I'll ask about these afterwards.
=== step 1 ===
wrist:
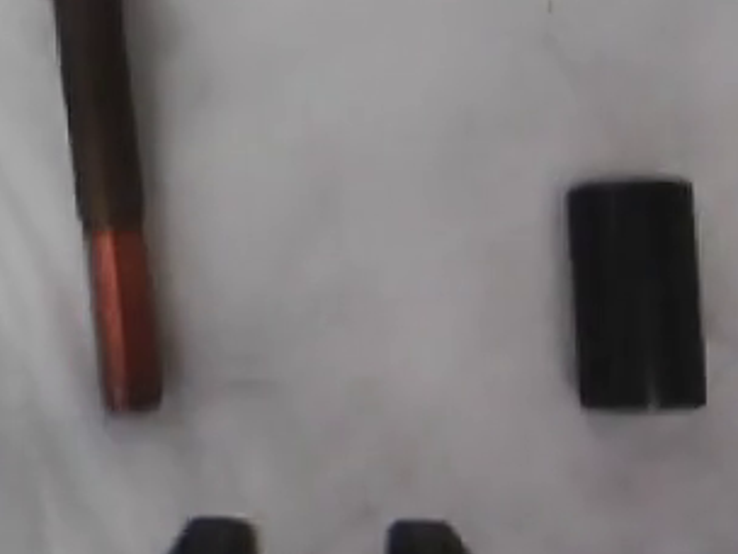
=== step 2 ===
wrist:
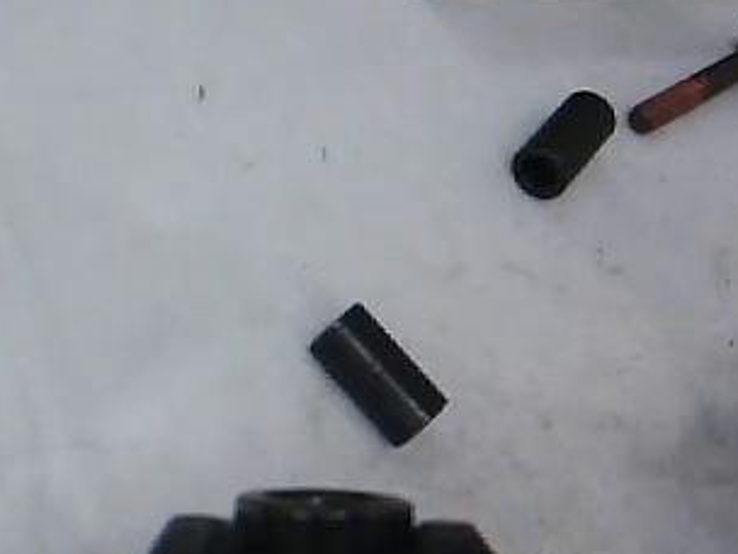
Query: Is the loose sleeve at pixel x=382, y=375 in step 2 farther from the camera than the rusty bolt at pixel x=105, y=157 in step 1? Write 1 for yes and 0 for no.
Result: 1
